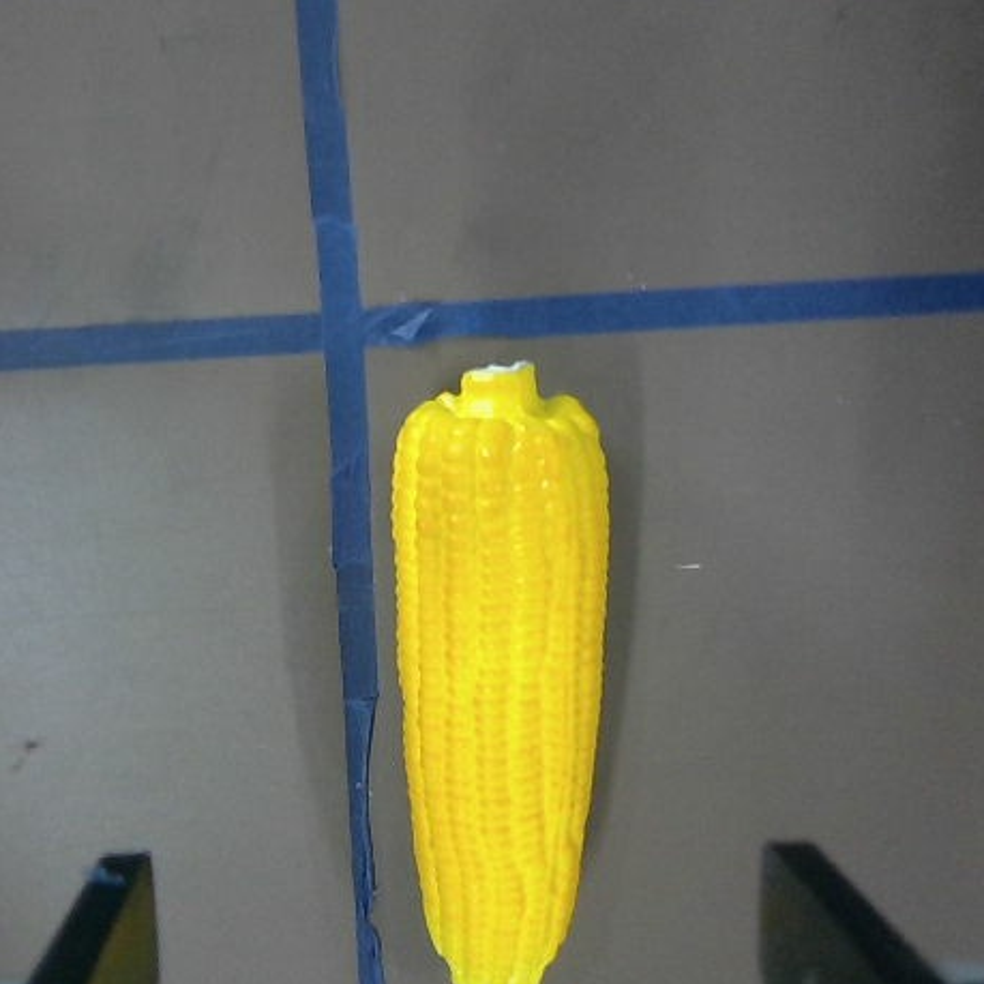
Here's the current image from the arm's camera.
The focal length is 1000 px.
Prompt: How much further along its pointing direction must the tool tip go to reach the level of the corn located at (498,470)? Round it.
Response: 6 centimeters

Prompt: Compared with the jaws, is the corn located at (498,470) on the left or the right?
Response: right

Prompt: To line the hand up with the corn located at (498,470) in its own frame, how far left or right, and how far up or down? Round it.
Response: 1 centimeter right, 6 centimeters up

